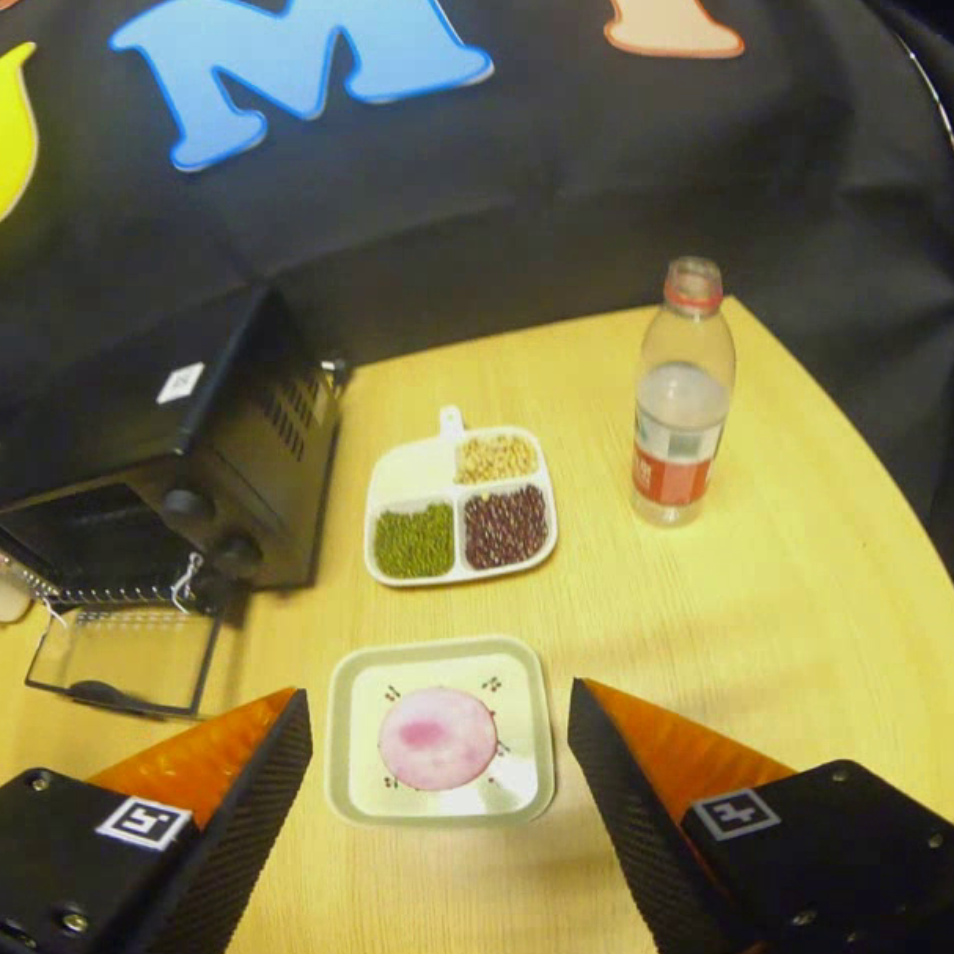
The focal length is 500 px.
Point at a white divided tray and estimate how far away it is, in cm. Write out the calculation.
Location: (417, 484)
Opposite edges: (367, 508), (549, 478)
Apparent span = √((549 - 367)² + (508 - 478)²) = 184 px
Real span ≈ 15.8 cm
Distance = focal length · real span / apparent span = 500 · 15.8 / 184 = 42.9 cm
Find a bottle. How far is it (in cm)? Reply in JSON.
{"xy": [689, 343], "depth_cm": 23.7}
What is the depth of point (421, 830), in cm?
25.2
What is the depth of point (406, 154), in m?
0.397
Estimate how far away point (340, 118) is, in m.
0.359
